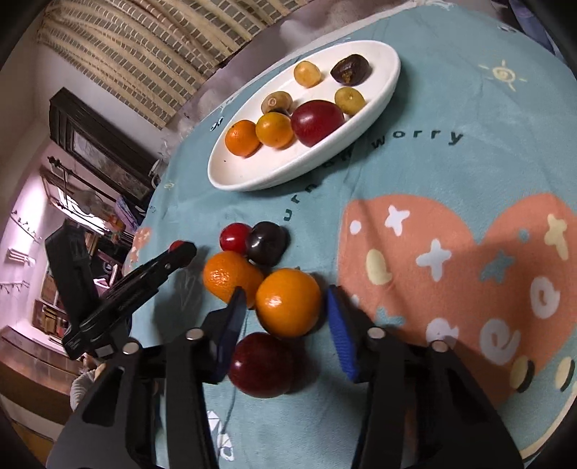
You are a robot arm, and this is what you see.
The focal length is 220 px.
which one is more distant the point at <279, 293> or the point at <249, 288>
point at <249, 288>
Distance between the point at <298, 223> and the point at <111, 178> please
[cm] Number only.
204.7
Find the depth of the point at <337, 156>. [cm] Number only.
16.7
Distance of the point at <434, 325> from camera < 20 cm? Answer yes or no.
Yes
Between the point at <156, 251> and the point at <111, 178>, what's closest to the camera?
point at <156, 251>
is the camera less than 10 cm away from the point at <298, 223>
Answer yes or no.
No
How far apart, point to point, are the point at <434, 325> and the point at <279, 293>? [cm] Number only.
7.7
